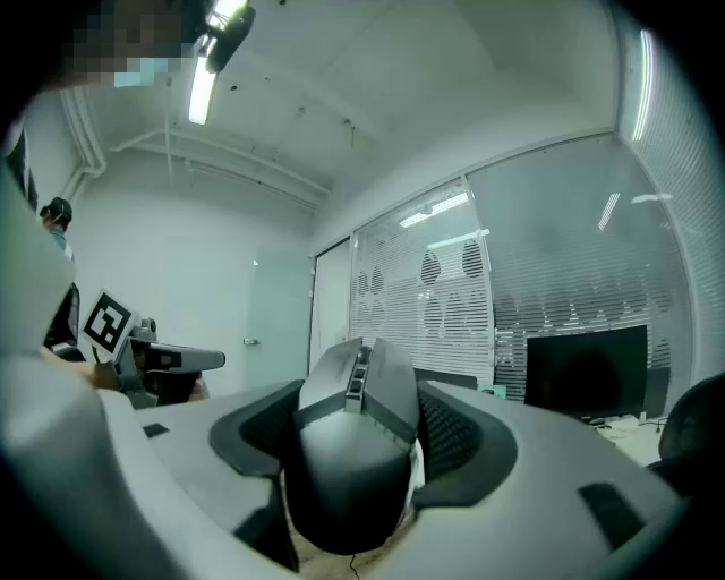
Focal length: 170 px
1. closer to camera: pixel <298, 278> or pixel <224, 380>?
pixel <224, 380>
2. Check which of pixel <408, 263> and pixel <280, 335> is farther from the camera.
pixel <280, 335>
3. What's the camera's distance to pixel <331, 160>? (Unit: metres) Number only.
2.03
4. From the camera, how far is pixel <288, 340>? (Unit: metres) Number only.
2.13
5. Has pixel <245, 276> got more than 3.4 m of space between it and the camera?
no
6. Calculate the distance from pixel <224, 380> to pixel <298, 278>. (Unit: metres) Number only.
1.63
